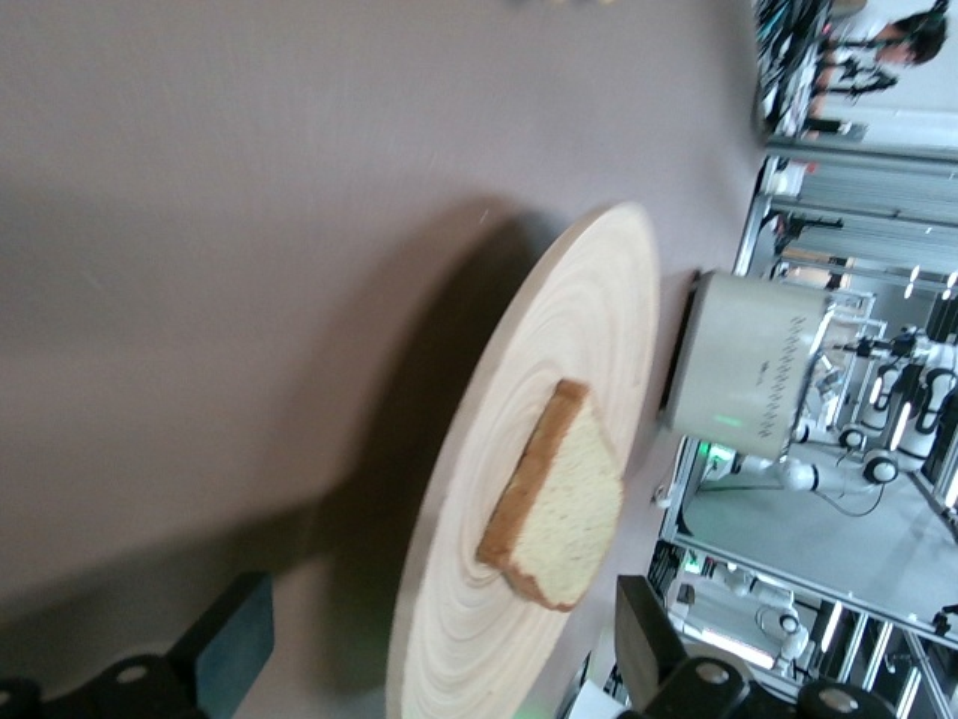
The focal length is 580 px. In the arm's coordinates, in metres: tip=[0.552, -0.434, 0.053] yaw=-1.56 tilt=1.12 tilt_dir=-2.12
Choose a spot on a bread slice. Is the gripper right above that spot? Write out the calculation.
Bread slice: at (550, 531)
Going straight down, the gripper lands at: (299, 513)
Offset right in the image ≈ 0.094 m
Offset up in the image ≈ -0.078 m
Image right, in the arm's axes = (cos(yaw), sin(yaw)) = (cos(-1.56), sin(-1.56)) = (0.011, -1.000)
Image up, in the arm's axes = (-sin(yaw), cos(yaw)) = (1.000, 0.011)
Move = offset right * image right + offset up * image up = 0.094 * (0.011, -1.000) + (-0.078) * (1.000, 0.011) = (-0.077, -0.095) m
Goal = tip + move = (0.552, -0.434) + (-0.077, -0.095) = (0.475, -0.529) m
Length of the move = sqrt((-0.077)^2 + (-0.095)^2) = 0.122 m
Lined up (within 0.02 m)? 0.122 >= 0.02, so no
